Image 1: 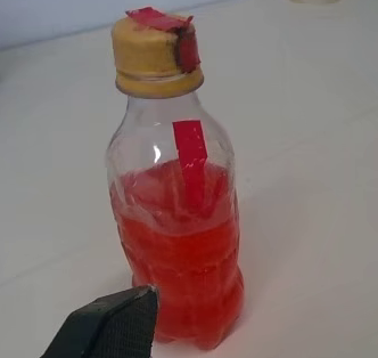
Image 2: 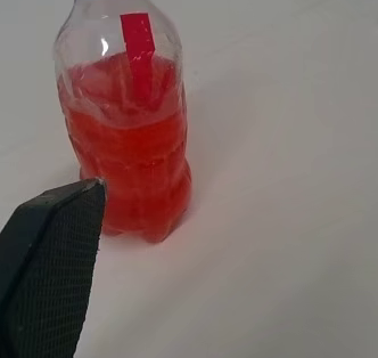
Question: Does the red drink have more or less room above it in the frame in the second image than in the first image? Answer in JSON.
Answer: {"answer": "less"}

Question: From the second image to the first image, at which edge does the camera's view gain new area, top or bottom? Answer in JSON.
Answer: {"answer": "top"}

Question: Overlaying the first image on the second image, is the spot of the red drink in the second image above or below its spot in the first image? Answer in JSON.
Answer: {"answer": "above"}

